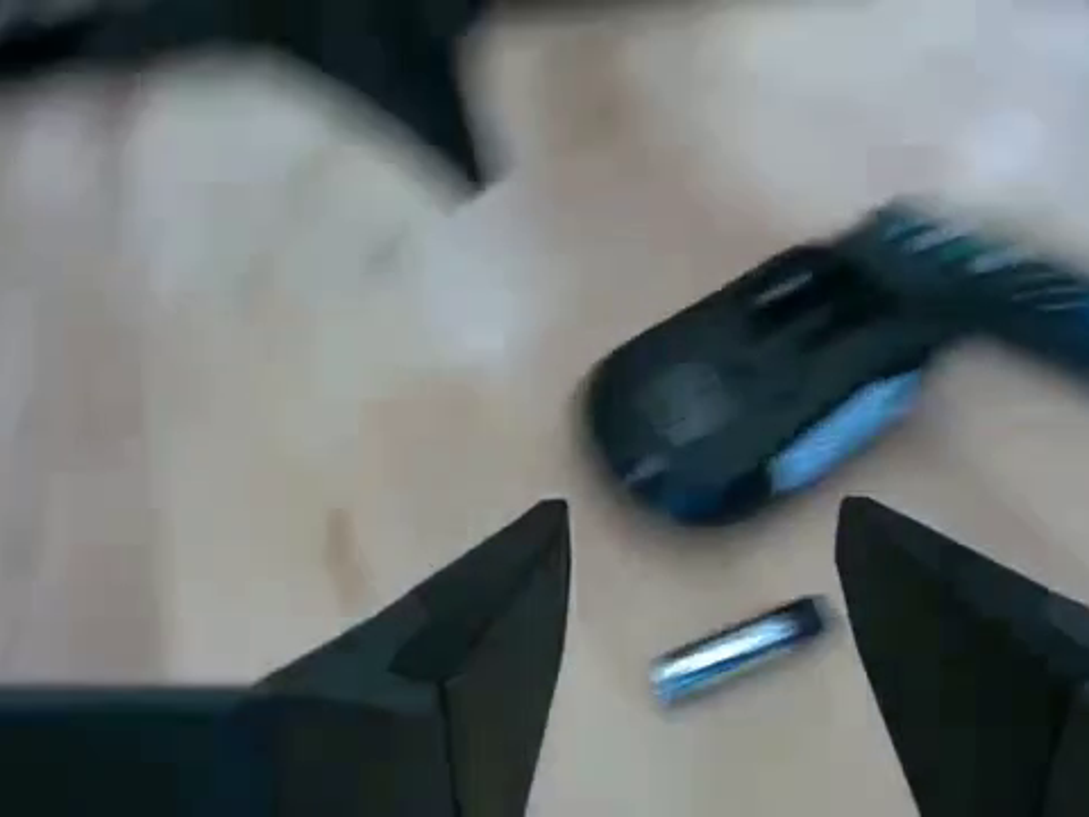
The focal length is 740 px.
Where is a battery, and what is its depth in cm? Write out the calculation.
Pixel: (738, 647)
Edges: (654, 686), (824, 616)
Span in the image = sqrt((824 - 654)**2 + (686 - 616)**2) = 184 px
Real span ~ 4.4 cm
Depth = focal length * real span / span in the image = 740 * 4.4 / 184 = 17.7 cm
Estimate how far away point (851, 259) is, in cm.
25.9
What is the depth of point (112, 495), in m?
0.20
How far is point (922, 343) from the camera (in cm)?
21.6
